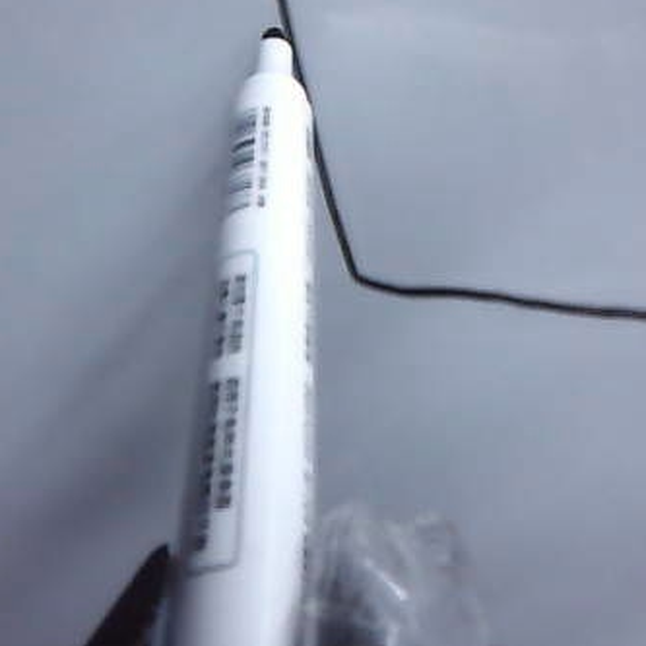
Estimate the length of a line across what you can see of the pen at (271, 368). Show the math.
True size ≈ 1.3 cm
Endpoints: (211, 361), (313, 373)
Size in pixels = √((313 - 211)² + (373 - 361)²) = 103 px
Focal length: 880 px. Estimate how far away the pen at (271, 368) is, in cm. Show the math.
Depth = focal length × true size / size in pixels = 880 × 1.3 / 103 = 11.1 cm
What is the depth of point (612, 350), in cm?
17.6
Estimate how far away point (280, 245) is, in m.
0.120
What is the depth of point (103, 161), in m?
0.186
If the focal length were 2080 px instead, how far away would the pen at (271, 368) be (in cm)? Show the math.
Depth = focal length × true size / size in pixels = 2080 × 1.3 / 103 = 26.3 cm
